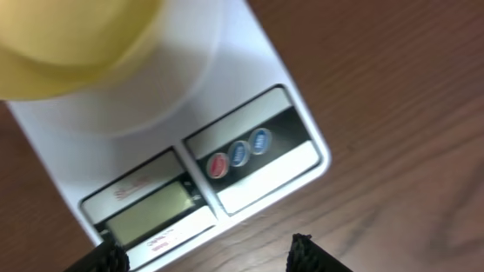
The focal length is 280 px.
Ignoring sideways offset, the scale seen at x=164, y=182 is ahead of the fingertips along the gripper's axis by 7.4 centimetres.
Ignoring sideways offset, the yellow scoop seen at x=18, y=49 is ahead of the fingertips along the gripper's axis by 8.1 centimetres.
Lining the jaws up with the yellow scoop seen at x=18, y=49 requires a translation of 9.6 centimetres to the left and 5.9 centimetres up.
